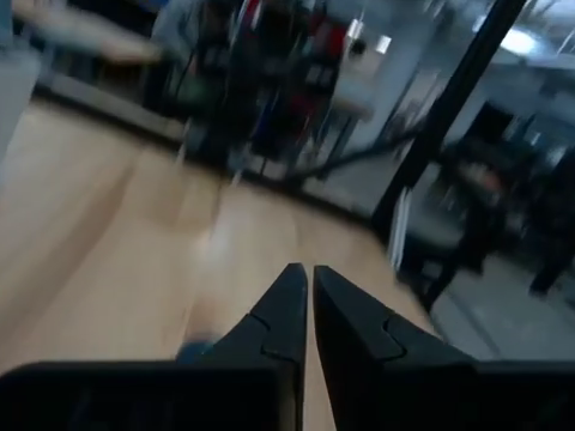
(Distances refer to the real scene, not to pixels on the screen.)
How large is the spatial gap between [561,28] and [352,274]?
17.610ft

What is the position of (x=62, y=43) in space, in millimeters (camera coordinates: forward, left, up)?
(1558, 928, 710)

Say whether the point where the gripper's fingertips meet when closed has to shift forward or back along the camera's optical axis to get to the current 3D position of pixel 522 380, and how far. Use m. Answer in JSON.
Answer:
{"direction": "back", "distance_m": 0.074}

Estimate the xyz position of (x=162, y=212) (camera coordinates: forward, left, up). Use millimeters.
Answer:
(499, 163, 4)

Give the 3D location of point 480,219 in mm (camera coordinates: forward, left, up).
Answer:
(872, -428, -9)

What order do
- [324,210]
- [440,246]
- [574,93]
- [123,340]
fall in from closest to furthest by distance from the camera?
[123,340]
[324,210]
[440,246]
[574,93]

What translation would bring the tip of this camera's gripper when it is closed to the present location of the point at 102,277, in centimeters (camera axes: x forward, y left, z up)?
(23.3, 17.4, -3.6)

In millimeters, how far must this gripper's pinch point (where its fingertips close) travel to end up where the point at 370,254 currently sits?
623

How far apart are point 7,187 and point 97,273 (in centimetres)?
15.8

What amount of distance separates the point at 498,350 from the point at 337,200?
276.4cm

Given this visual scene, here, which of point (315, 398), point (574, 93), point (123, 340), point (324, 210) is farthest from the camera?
point (574, 93)

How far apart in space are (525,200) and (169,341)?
750mm

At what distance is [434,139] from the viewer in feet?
2.470

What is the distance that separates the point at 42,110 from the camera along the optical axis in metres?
0.624

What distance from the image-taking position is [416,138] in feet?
2.471

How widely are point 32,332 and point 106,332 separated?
49 mm

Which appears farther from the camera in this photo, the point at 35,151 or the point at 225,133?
the point at 225,133

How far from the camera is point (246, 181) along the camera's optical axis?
2.491 feet

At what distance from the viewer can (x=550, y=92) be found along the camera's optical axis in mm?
4648

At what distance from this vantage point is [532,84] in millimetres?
4693

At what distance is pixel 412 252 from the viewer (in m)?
0.850

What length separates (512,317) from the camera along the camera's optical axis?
362.5 centimetres

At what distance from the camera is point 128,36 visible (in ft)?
7.957

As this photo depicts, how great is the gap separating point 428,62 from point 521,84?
120.2cm

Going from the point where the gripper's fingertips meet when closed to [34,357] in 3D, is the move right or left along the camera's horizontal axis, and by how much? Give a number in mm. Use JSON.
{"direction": "left", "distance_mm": 174}

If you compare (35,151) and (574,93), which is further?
(574,93)

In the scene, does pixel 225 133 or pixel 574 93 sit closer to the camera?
pixel 225 133
